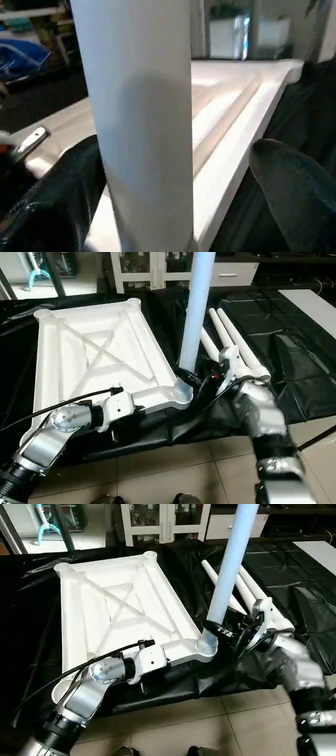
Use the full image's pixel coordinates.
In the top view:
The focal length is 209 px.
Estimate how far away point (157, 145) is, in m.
0.073
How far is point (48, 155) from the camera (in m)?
0.313
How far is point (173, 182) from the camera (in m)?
0.082
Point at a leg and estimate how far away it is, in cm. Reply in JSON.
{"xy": [142, 121], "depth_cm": 6.9}
